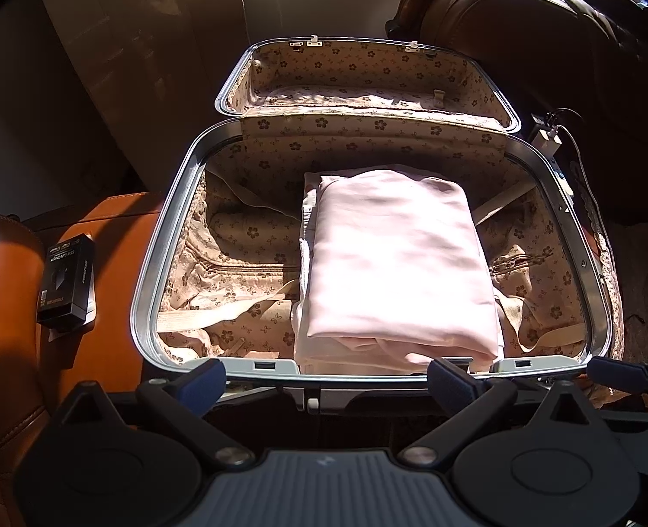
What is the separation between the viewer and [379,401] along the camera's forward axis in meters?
0.23

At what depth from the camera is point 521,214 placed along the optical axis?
0.41 m

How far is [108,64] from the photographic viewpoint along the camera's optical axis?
0.64m

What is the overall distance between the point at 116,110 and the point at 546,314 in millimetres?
1177

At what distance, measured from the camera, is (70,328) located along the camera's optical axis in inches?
14.96

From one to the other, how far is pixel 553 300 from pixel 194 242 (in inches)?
18.28

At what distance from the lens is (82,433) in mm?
52

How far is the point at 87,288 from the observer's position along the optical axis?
0.41 metres

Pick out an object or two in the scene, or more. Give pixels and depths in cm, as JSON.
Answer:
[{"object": "open suitcase", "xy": [150, 260], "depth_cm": 29.1}, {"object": "folded pale pink cloth", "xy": [397, 265], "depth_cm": 32.7}, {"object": "small black box", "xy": [65, 281], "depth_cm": 38.2}, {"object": "orange leather seat", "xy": [103, 252], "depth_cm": 45.9}]

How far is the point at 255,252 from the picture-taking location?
1.420 feet

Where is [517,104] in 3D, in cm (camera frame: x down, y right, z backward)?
(-36.2, 42.9, -55.6)

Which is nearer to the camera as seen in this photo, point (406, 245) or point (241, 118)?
point (406, 245)

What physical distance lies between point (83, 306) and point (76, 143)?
2.490ft

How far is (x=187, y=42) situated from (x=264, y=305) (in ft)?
2.90

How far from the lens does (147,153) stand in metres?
0.96

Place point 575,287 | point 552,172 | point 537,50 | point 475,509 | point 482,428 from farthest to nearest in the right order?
point 537,50 > point 552,172 > point 575,287 > point 482,428 > point 475,509

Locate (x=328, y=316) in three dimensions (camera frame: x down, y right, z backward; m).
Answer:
(0.048, 0.004, -0.287)

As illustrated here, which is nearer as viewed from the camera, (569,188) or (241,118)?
(241,118)
